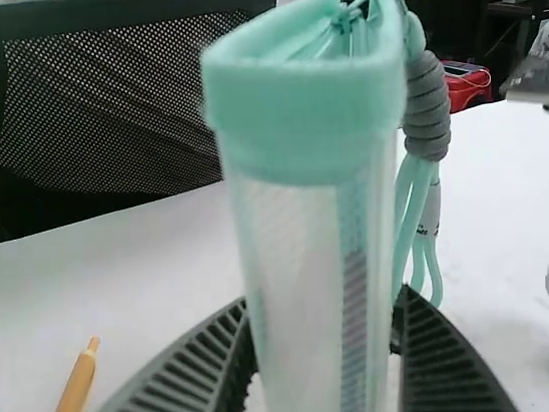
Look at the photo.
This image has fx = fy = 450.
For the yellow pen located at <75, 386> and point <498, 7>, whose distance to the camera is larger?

The more distant is point <498, 7>.

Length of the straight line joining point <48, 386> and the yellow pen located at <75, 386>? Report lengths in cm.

Around 2.7 cm.

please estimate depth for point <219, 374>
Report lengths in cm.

Point <219, 374> sits about 9.5 cm away.

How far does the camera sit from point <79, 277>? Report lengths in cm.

Approximately 35.1 cm.

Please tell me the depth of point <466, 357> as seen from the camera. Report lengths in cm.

That's 9.3 cm.

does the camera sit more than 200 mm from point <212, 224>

yes

